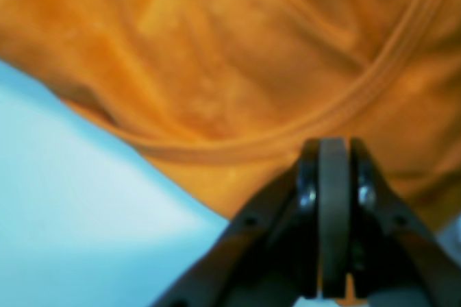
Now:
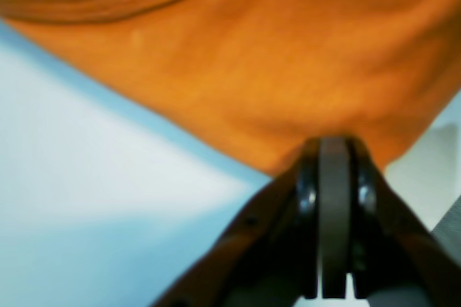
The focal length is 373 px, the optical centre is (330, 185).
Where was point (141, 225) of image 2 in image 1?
hidden
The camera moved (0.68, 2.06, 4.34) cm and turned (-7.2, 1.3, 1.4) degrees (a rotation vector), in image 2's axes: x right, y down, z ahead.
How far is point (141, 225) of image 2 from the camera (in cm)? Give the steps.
Same point in image 1: hidden, so can't triangulate
Depth: about 15.0 cm
